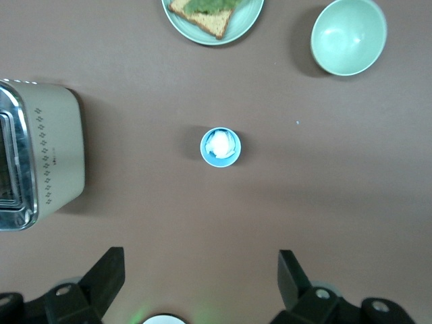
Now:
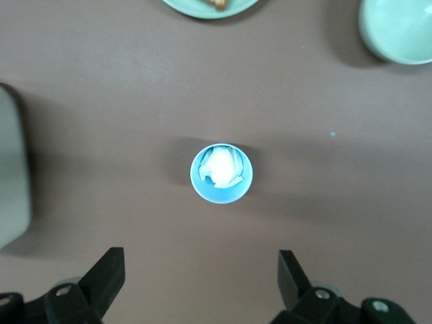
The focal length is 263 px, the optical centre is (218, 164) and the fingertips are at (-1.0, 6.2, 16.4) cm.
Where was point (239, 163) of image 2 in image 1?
[232, 142]
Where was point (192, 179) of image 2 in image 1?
[201, 152]
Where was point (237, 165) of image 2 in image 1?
[231, 143]
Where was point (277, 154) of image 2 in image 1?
[259, 137]
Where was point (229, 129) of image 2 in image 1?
[225, 119]
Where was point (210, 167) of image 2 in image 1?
[212, 145]
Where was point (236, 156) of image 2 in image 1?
[230, 137]
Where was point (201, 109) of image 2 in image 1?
[206, 105]
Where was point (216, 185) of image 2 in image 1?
[217, 156]
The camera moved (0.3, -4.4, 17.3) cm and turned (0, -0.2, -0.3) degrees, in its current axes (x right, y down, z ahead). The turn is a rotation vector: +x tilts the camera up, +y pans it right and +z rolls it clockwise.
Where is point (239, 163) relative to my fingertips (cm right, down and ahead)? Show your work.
Same point in image 1: (232, 142)
Lens distortion: small
With the camera's turn undone = (232, 142) rotated by (0, 0.2, 0.3) degrees = (233, 142)
Disparity in y = 142 - 163 = -21 px
Pixels from centre = 142 - 164 = -22 px
Depth = (focal length × move down - pixels from centre × move ahead) / disparity = (263 × (-4.4) - (-22) × 17.3) / (-21) = (-1157.2 - (-380.6)) / (-21) = -776.6 / (-21) = 37.0 cm
Right of the camera = (x - centre x) × depth / focal length = (239 - 218) × 37.0 / 263 = 3.0 cm
Down from the camera = (y - centre y) × depth / focal length = (163 - 164) × 37.0 / 263 = -0.1 cm
Offset = (right, down, depth) - fingertips = (3.0, -0.1, 37.0) - (-1.0, 6.2, 16.4) = (4.0, -6.3, 20.6) cm
Between the fingers? no
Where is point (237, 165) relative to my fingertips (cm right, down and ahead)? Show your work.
Same point in image 1: (231, 143)
Lens distortion: small
With the camera's turn undone = (231, 143) rotated by (0, 0.2, 0.3) degrees = (232, 143)
Disparity in y = 143 - 165 = -22 px
Pixels from centre = 143 - 164 = -21 px
Depth = (focal length × move down - pixels from centre × move ahead) / disparity = (263 × (-4.4) - (-21) × 17.3) / (-22) = (-1157.2 - (-363.3)) / (-22) = -793.9 / (-22) = 36.1 cm
Right of the camera = (x - centre x) × depth / focal length = (237 - 218) × 36.1 / 263 = 2.6 cm
Down from the camera = (y - centre y) × depth / focal length = (165 - 164) × 36.1 / 263 = 0.1 cm
Offset = (right, down, depth) - fingertips = (2.6, 0.1, 36.1) - (-1.0, 6.2, 16.4) = (3.6, -6.1, 19.7) cm
Between the fingers? no
